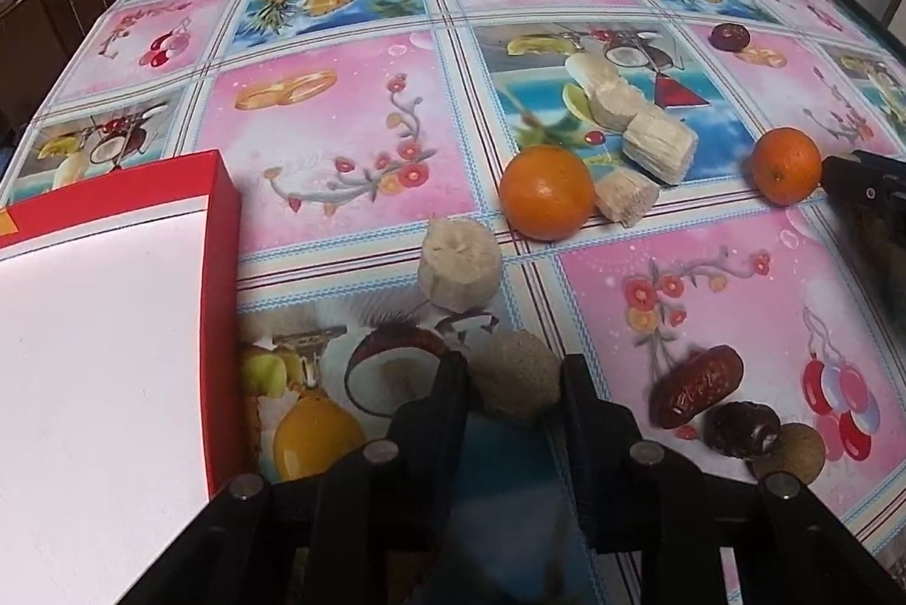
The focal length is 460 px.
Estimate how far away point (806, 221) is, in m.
0.178
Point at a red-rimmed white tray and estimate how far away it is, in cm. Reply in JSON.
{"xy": [127, 270], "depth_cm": 12.6}
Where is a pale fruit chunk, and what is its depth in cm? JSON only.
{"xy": [627, 193], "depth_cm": 14.8}
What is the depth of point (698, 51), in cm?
24.5
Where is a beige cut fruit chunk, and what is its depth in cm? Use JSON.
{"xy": [459, 273], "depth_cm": 13.1}
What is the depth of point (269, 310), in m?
0.134
